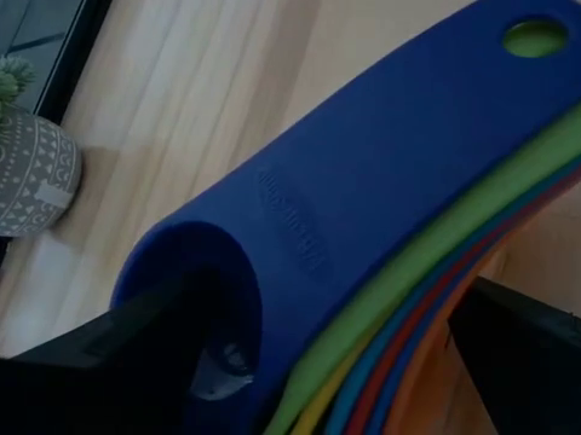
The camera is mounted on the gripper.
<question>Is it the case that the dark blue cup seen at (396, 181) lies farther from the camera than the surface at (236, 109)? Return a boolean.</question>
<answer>False</answer>
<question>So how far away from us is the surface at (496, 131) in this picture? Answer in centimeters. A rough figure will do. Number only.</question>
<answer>6</answer>
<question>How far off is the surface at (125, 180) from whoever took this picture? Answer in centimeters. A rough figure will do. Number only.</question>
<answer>27</answer>
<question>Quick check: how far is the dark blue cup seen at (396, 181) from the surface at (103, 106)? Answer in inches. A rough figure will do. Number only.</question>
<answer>13</answer>
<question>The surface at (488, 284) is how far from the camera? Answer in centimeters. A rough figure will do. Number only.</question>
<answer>9</answer>
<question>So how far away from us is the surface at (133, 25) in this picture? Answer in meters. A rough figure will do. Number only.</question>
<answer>0.33</answer>
